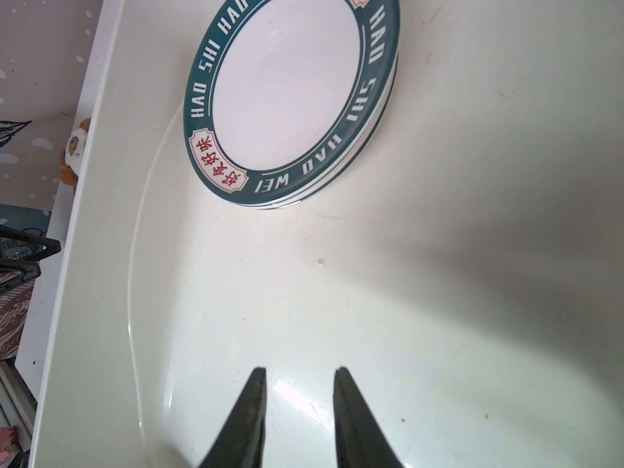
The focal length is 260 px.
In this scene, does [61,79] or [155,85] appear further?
[61,79]

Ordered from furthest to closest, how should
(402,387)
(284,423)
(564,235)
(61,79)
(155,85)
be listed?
(61,79) → (155,85) → (284,423) → (402,387) → (564,235)

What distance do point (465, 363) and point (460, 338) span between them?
0.039ft

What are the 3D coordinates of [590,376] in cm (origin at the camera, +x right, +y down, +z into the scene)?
(12.1, 5.8, 12.2)

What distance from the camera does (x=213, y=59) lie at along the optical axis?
219mm

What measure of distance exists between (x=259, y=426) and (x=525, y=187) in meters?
0.16

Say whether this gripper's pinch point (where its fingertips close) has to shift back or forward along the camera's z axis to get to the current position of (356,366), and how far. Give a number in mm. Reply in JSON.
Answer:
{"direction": "forward", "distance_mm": 71}

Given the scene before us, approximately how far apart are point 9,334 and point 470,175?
2.475ft

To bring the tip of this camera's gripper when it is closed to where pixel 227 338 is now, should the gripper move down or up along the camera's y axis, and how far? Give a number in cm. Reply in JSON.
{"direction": "down", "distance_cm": 3.1}

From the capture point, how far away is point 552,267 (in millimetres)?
131

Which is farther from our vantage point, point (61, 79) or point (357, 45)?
point (61, 79)

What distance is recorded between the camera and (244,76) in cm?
20.9

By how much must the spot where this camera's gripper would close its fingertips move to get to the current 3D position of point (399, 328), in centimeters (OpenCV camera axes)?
(5.7, 0.3, 6.3)

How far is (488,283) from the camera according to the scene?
141mm

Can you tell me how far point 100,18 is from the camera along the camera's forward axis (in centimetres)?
43.2

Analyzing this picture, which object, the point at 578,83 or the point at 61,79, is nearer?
the point at 578,83

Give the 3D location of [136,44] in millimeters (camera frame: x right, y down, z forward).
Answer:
(-140, -141, 199)

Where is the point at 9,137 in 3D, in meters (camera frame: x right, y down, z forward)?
(-0.510, -0.152, 0.413)

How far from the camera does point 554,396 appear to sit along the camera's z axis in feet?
0.41

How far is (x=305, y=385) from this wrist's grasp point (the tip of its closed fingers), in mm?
96

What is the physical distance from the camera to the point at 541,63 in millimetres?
139

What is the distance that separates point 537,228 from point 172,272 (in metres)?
0.27

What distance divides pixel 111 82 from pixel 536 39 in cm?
27.3

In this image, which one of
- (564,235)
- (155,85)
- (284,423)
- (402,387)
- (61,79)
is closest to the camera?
(564,235)

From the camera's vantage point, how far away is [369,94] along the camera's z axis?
0.478 feet

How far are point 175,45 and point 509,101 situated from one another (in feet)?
0.84

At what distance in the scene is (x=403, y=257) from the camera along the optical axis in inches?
6.33
